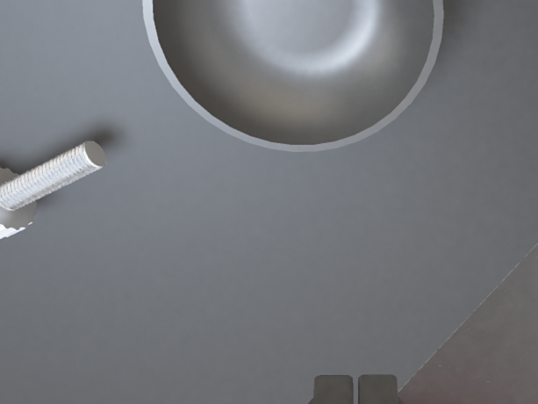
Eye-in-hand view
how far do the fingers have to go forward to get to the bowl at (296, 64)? 5 in
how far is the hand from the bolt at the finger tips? 7 in
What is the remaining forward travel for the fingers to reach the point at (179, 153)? 6 in
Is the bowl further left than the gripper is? yes
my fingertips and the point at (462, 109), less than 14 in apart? yes
